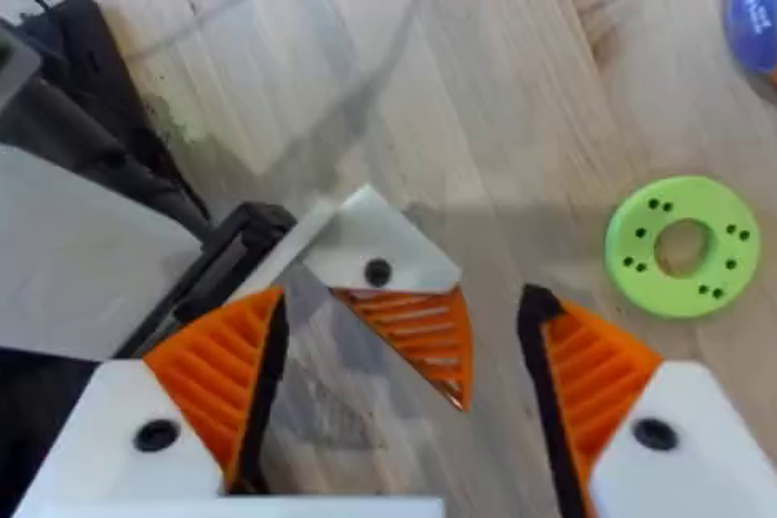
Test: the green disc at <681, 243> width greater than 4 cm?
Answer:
Yes.
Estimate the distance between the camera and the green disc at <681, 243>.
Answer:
Approximately 37.5 cm.
